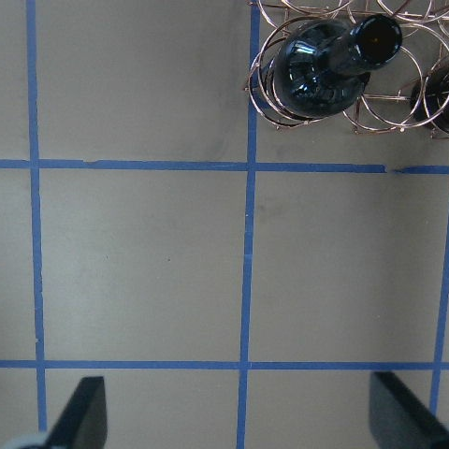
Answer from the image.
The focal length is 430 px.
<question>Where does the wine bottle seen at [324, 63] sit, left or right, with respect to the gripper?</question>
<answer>That's right.</answer>
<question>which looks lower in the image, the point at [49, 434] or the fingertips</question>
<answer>The point at [49, 434] is lower in the image.</answer>
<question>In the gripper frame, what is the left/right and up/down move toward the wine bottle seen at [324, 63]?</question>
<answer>Go 0.068 m right and 0.154 m up.</answer>
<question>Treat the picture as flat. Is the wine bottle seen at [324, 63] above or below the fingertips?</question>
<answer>The wine bottle seen at [324, 63] appears above the fingertips in the picture.</answer>
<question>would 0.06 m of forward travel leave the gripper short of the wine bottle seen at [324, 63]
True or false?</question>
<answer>true</answer>
